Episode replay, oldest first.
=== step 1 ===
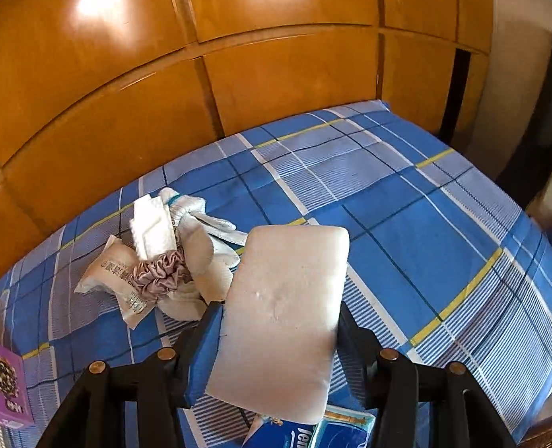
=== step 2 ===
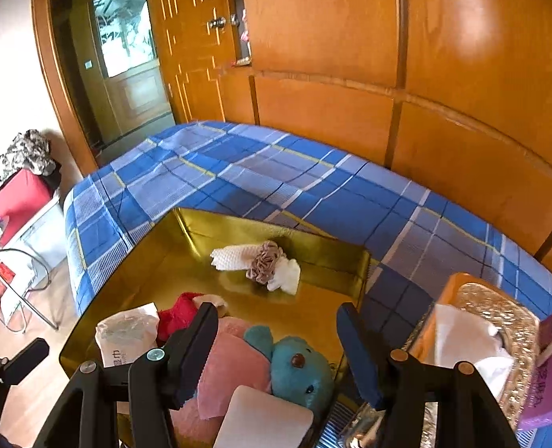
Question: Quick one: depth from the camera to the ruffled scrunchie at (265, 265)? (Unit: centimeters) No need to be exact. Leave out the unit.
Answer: 26

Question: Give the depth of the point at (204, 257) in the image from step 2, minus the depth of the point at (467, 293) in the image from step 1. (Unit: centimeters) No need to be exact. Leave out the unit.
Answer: 15

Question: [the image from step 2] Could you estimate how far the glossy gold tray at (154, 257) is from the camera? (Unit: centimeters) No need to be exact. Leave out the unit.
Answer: 31

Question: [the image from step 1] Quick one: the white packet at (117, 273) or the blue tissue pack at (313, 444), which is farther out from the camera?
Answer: white packet

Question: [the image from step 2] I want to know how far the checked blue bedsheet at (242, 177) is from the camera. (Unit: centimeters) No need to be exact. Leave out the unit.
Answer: 45

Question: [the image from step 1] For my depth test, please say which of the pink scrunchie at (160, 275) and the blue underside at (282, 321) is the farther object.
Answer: pink scrunchie

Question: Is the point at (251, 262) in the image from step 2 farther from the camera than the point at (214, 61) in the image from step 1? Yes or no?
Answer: No

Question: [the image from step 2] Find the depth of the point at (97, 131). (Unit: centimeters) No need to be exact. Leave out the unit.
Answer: 243

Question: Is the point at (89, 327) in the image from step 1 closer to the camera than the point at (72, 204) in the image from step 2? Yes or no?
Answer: Yes

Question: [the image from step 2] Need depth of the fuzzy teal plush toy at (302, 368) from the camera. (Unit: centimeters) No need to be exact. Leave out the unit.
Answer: 14

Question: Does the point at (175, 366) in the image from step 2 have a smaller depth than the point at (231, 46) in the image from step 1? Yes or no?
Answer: Yes

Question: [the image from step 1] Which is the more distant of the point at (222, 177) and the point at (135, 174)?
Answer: point at (135, 174)

